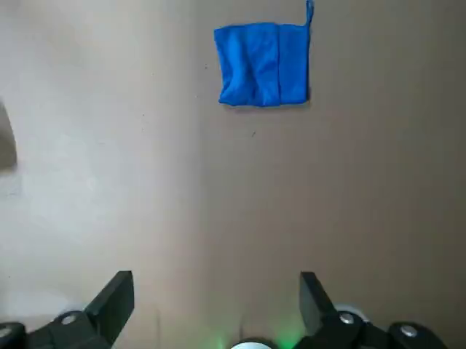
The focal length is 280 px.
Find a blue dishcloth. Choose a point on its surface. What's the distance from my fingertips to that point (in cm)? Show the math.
Where the fingertips would meet: pixel (218, 274), depth ≈ 15.6 cm
Blue dishcloth: pixel (263, 65), depth ≈ 53.2 cm
Forward = object depth − fingertip depth = 53.2 − 15.6 = 37.6 cm
Right of the fingertips ≈ 6.5 cm
Down from the fingertips ≈ -26.4 cm
Straight-line distance = √(forward² + right² + down²) = √(37.6² + 6.5² + (-26.4)²) = 46.4 cm
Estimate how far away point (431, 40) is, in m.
0.521
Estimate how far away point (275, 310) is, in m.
0.670
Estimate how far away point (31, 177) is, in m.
0.604
